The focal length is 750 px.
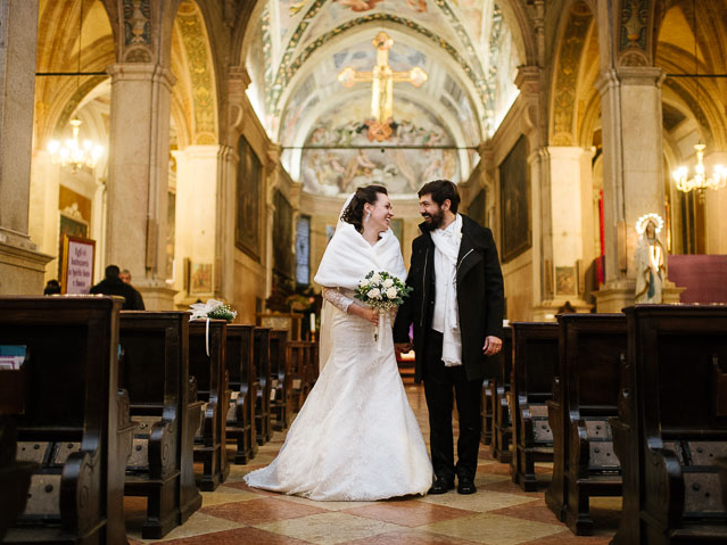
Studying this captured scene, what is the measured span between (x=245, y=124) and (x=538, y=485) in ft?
44.4

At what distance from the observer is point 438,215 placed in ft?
15.8

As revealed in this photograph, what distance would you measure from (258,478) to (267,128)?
59.2ft

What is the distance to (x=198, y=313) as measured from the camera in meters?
5.62

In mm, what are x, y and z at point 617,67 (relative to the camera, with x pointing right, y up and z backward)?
(3593, 2900, -10653)

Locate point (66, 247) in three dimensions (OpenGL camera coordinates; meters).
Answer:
(-3.56, 0.30, -9.08)

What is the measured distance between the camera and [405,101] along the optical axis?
28.8 meters

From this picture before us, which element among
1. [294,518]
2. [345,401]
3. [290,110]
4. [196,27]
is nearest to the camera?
[294,518]

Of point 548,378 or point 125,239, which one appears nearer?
point 548,378

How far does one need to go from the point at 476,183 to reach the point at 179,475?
71.7 feet

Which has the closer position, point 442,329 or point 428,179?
point 442,329

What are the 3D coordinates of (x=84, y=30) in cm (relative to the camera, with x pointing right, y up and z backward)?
(-586, 510, -1593)

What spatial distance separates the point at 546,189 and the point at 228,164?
6577mm

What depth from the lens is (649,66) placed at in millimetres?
10664

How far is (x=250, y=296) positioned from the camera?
63.3 feet

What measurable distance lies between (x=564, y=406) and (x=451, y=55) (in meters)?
20.9

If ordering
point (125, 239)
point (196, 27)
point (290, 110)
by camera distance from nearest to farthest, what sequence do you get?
1. point (125, 239)
2. point (196, 27)
3. point (290, 110)

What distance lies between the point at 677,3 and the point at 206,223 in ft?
33.9

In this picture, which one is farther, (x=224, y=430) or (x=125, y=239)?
(x=125, y=239)

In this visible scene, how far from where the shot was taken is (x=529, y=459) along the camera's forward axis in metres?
4.82

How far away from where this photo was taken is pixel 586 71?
50.4 feet

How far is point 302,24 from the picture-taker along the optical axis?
21.7 m

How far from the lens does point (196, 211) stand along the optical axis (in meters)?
15.3
